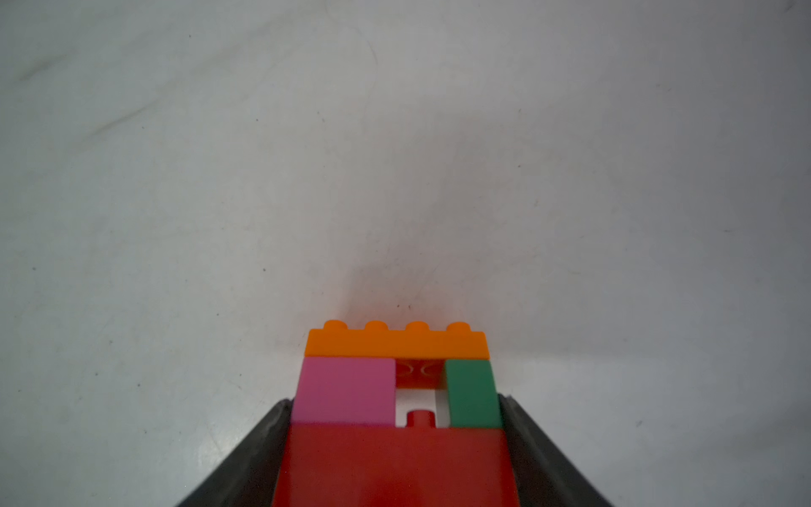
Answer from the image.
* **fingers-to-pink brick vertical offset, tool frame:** up 1.7 cm
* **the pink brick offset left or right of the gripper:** left 1.5 cm
